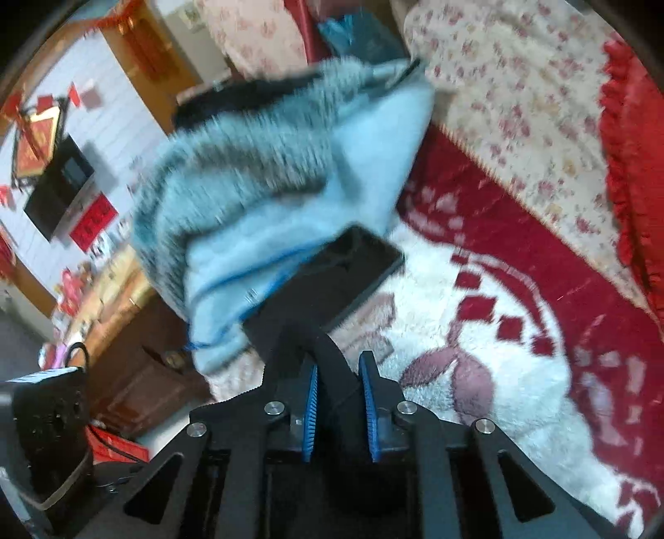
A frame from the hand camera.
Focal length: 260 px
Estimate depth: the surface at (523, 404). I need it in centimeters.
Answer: The surface at (523, 404) is at a depth of 11.1cm.
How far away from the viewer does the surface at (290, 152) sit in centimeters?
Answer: Relative to the camera, the surface at (290, 152) sits at a depth of 21.4cm.
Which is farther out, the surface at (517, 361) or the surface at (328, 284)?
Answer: Of the surface at (517, 361) and the surface at (328, 284), the one with the larger depth is the surface at (328, 284).
